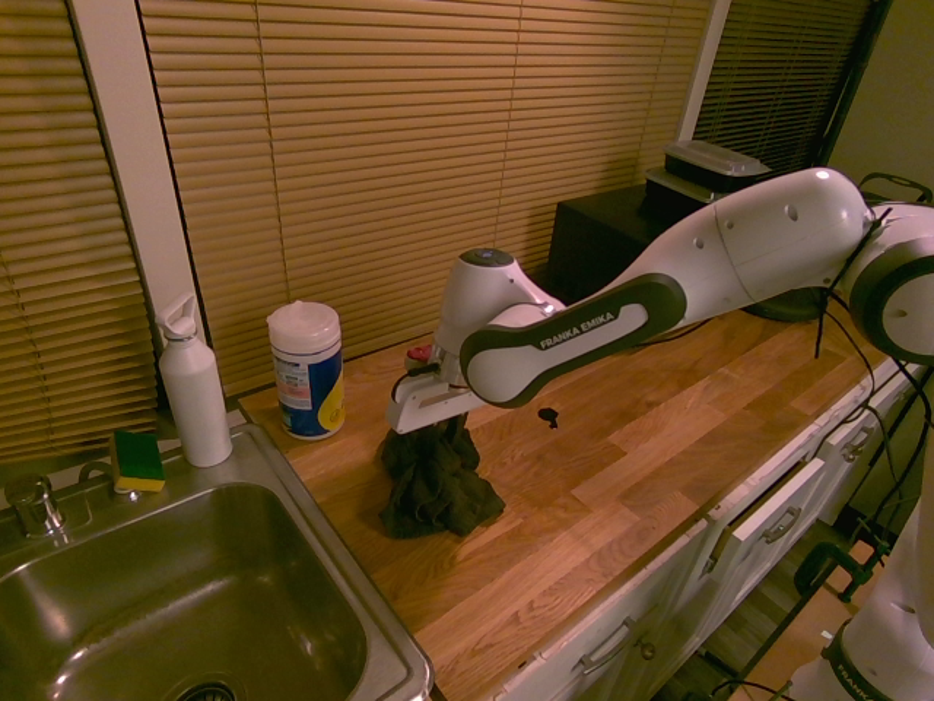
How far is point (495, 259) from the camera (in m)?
0.714
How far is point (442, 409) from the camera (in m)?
0.824
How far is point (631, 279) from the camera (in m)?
0.576
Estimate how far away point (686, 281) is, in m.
0.563
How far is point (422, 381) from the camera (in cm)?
77.5
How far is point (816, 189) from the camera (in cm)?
51.3
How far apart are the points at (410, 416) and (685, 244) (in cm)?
41.1
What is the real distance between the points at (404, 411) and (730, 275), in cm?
42.7
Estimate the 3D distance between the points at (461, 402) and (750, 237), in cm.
44.5
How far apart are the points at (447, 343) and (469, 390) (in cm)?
10.6
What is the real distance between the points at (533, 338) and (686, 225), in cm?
19.0
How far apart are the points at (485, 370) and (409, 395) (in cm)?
16.0
